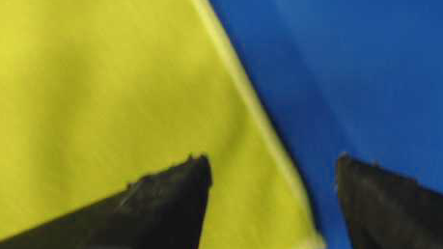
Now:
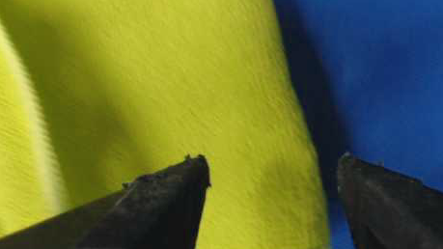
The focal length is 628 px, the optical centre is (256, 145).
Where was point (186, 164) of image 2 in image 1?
on the gripper
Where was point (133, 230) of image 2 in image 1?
on the gripper
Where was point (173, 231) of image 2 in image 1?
on the gripper
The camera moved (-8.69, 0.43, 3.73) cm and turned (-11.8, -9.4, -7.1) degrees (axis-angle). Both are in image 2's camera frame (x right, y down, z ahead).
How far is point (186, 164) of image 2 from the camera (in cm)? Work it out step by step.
Same point in image 1: it moves with the camera, so can't triangulate
Depth by eye ≈ 14.1 cm
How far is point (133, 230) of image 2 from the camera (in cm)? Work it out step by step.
Same point in image 1: it moves with the camera, so can't triangulate
Depth by eye ≈ 9.6 cm
